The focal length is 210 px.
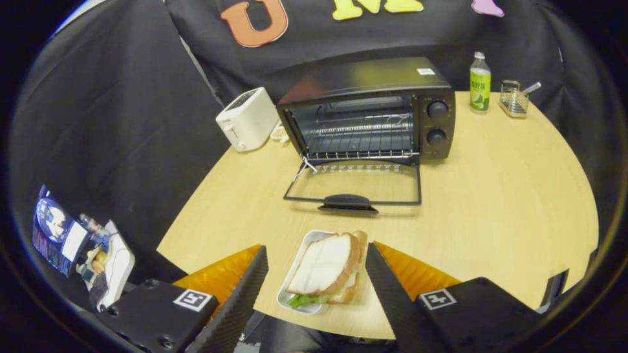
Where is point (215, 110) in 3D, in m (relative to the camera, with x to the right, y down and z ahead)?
(-0.519, -0.390, 0.953)

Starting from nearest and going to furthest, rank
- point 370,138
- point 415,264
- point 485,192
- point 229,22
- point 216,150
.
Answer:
point 415,264 < point 485,192 < point 370,138 < point 229,22 < point 216,150

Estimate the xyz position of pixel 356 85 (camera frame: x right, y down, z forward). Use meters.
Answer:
(0.080, -0.199, 0.355)

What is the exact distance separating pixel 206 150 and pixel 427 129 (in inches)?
38.35

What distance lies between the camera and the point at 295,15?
55.4 centimetres

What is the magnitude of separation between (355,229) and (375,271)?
23.2 cm

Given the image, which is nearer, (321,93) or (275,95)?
(321,93)

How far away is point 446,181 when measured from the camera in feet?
1.154

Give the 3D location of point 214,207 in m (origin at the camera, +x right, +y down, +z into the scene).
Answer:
(-0.276, 0.103, 0.527)

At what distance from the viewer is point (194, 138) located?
34.70 inches

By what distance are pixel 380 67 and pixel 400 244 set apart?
16.77 inches

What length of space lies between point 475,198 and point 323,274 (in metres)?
0.305

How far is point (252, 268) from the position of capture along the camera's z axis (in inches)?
4.35

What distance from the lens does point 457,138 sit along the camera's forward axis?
1.385 feet

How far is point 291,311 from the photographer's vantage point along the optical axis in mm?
252

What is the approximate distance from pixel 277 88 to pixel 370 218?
76.2 centimetres

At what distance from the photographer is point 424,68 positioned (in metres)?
0.333

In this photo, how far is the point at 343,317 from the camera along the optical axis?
224 mm

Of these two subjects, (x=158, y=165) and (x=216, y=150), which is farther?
(x=216, y=150)

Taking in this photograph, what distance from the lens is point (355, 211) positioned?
36.2 centimetres

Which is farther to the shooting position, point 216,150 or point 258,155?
point 216,150

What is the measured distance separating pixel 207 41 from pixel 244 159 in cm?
71.2

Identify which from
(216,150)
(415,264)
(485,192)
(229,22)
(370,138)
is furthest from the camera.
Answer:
(216,150)
